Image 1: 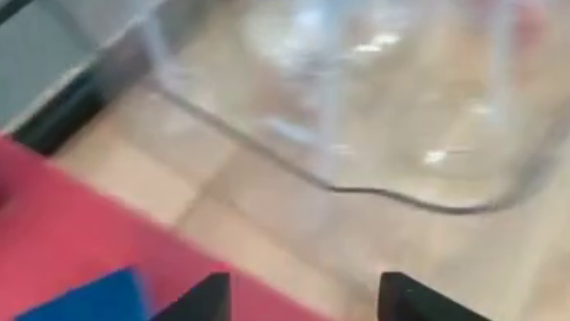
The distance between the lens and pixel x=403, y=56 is 36.2cm.
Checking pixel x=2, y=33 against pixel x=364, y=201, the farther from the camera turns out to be pixel x=2, y=33.
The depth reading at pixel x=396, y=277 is 10.3cm.
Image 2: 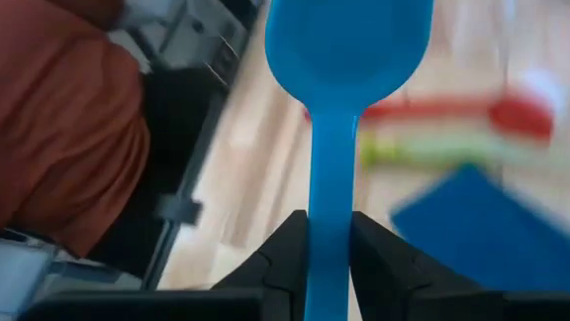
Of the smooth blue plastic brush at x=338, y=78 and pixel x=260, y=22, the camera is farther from pixel x=260, y=22.
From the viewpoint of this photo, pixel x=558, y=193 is 21.7cm away.
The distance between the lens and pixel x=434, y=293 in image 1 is 9.3cm.
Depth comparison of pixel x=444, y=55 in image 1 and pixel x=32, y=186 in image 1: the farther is pixel x=444, y=55 in image 1.
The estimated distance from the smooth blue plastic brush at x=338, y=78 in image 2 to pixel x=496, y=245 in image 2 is 17.4cm.
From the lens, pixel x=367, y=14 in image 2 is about 9.2cm away.
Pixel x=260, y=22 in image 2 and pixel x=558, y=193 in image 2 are 38.7cm apart.
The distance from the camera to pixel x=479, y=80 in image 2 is 28.1cm.
